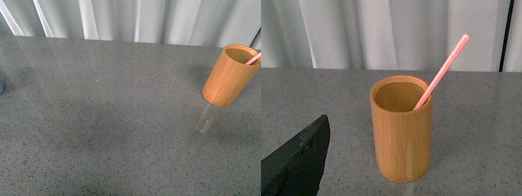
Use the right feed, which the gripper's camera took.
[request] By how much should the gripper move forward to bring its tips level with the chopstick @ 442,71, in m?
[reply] 0.21 metres ahead.
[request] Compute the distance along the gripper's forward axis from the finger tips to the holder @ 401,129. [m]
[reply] About 0.17 metres along the axis.
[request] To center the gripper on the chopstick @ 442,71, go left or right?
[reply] I'd say right.
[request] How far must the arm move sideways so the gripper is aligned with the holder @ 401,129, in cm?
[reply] My estimate is 3 centimetres to the left.
